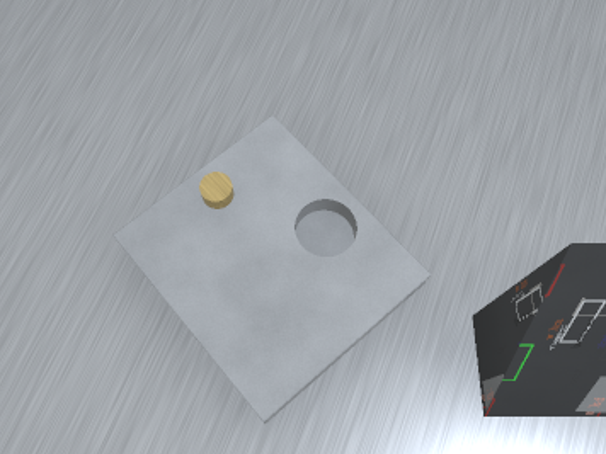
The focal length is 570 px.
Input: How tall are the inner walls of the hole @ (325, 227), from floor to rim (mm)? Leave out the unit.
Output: 13
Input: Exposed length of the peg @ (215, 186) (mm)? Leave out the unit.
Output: 8
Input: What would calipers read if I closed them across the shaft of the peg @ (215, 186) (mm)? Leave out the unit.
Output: 15
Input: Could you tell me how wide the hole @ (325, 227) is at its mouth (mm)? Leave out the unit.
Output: 28
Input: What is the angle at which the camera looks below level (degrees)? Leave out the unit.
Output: 68
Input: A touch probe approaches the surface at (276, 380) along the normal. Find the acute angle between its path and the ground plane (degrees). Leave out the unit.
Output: 90
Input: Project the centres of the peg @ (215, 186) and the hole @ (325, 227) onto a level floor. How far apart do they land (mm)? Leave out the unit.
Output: 53
